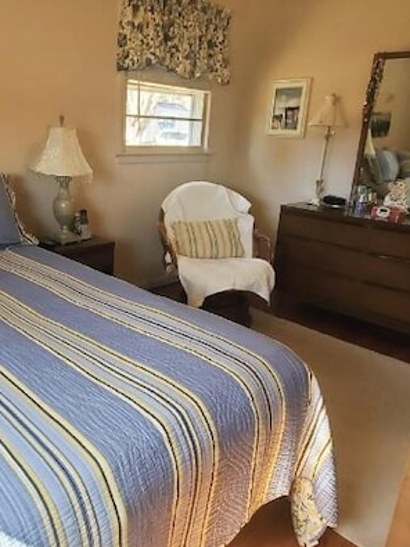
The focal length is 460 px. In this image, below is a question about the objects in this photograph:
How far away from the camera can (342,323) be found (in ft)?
11.4

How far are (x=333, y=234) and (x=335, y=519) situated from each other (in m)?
2.10

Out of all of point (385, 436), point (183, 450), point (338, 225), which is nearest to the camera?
point (183, 450)

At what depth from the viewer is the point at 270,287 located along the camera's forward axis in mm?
3106

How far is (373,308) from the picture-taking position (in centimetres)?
322

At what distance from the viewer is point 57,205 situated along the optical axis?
2.64 metres

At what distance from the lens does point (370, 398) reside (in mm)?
2589

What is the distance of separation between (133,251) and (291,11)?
2.16 m

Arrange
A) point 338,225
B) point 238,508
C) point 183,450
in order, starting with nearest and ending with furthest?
point 183,450
point 238,508
point 338,225

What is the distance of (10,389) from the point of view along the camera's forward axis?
1.01 m

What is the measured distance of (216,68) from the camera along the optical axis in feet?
12.0

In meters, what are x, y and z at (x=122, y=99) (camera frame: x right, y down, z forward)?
(-0.58, -1.18, 3.15)

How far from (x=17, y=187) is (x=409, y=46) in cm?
268

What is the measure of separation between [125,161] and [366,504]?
2.50 meters

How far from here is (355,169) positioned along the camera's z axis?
3522 mm

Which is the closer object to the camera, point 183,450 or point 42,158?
point 183,450

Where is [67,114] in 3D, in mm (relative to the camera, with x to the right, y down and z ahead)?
(-883, -997, 2858)

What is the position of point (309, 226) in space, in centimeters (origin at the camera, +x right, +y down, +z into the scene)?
(70, -32, 338)

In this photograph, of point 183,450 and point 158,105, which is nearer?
point 183,450

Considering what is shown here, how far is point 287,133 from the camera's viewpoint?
3809 millimetres

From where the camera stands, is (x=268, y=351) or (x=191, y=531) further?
(x=268, y=351)

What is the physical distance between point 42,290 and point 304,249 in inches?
86.8

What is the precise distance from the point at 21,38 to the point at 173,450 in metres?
2.52
